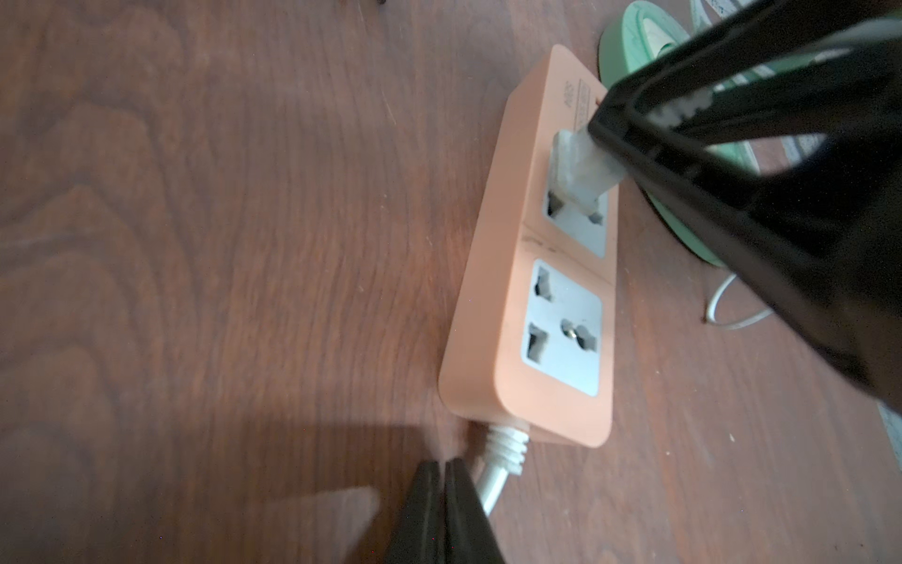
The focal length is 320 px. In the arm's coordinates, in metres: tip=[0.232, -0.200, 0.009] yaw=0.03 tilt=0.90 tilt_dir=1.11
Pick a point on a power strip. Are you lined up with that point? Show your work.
Power strip: at (527, 365)
Where the gripper would land if lowered vertically: (439, 461)
Gap right in the image: about 0.010 m
Gap up in the image: about 0.026 m
Image right, in the arm's axes = (cos(yaw), sin(yaw)) = (cos(0.03), sin(0.03)) = (1.000, 0.030)
Image up, in the arm's axes = (-sin(yaw), cos(yaw)) = (-0.030, 1.000)
Move = gap right * image right + gap up * image up = 0.010 * (1.000, 0.030) + 0.026 * (-0.030, 1.000) = (0.009, 0.026) m
Goal = tip + move = (0.232, -0.200) + (0.009, 0.026) = (0.241, -0.174) m
Distance to move = sqrt(0.009^2 + 0.026^2) = 0.028 m
Lined up (within 0.02 m)? 0.028 >= 0.02, so no
